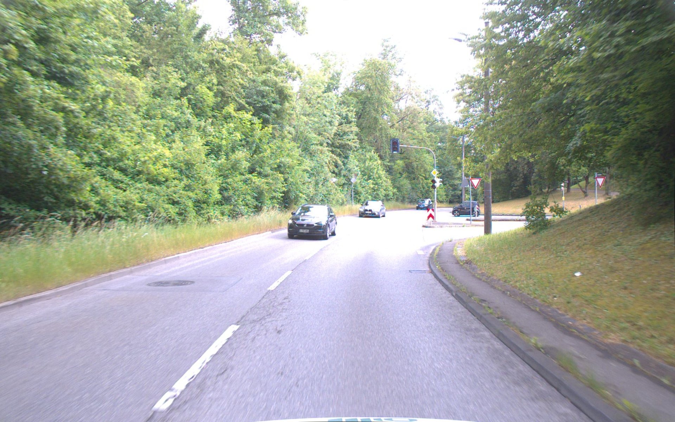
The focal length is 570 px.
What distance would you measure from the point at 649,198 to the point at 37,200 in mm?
14211

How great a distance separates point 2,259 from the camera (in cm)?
964

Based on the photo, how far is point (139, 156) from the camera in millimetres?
17610

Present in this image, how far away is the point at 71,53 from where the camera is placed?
35.6 feet

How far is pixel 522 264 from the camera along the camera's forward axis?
11.9m

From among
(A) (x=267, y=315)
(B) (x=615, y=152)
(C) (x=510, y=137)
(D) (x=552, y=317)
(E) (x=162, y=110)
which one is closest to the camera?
(D) (x=552, y=317)

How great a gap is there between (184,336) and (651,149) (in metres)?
9.24

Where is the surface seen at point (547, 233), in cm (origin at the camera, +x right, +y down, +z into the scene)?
(515, 62, 1426)

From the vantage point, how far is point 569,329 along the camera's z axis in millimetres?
6706

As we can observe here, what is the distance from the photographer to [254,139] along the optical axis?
92.6 ft

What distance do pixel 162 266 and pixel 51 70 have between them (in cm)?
486

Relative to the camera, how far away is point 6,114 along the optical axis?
10853mm

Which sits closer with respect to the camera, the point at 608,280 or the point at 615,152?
the point at 608,280

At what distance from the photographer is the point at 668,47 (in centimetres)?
830

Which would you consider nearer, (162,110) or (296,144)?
(162,110)

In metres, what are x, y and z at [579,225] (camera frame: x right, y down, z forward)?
(5.70, 0.41, 13.68)

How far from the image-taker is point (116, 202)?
1578 cm

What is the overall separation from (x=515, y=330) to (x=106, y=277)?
25.6ft

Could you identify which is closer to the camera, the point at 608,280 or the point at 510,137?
the point at 608,280

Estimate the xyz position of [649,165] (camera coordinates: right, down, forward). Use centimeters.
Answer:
(565, -75, 1048)

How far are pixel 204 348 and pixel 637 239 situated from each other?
797 cm

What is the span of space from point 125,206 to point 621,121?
12.7 metres

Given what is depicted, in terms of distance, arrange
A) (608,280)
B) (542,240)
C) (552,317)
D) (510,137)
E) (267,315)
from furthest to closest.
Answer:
(510,137) → (542,240) → (608,280) → (267,315) → (552,317)
